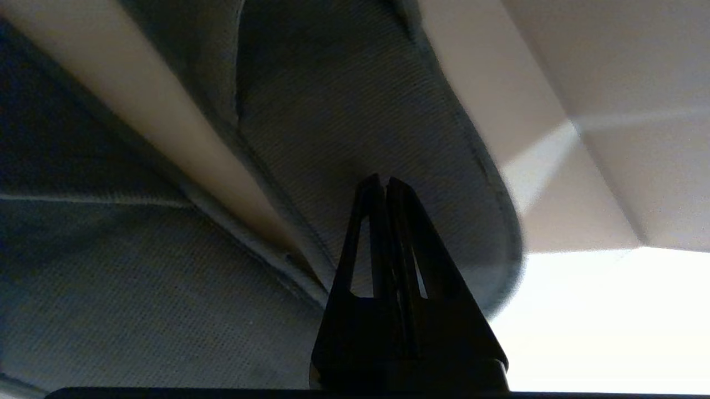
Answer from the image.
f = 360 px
camera to point (292, 230) distance pls
Report lengths in centimeters.
15.9
Tell me how far into the scene the light blue-grey slippers at pixel (344, 110) sits, measured from the camera. Report lengths in centimeters.
15.6
How far is point (274, 359) from where the picture was taken? Report lengths in centimeters.
16.4
How far from the camera would you say point (399, 151) is? Report lengths in centimeters.
16.0
In this photo, does point (82, 284) lie less than 9 centimetres from the point the shot was taken from? True or false?
False
